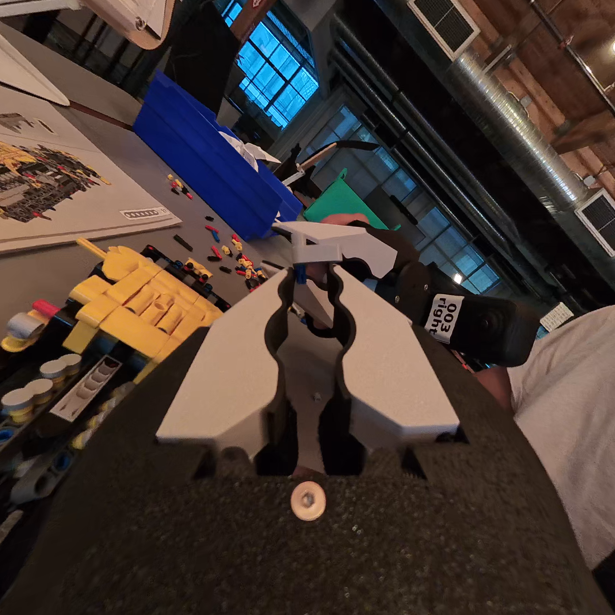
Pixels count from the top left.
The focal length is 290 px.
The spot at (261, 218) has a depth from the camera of 50 cm.
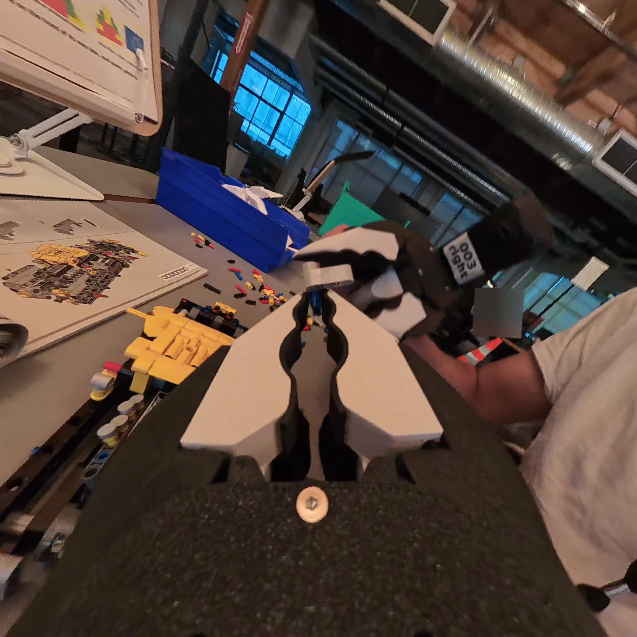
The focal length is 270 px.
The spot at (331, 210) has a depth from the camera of 145 cm.
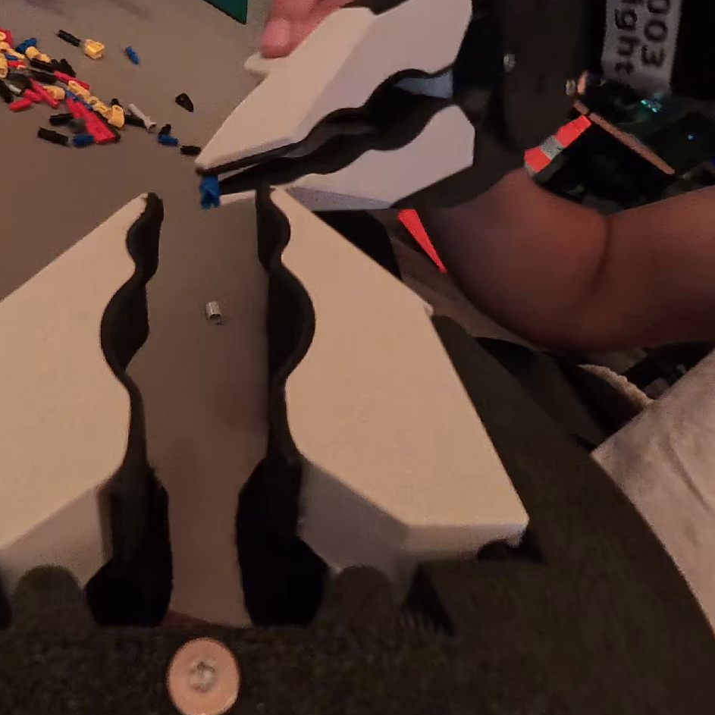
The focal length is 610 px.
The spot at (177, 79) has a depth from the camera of 44 cm.
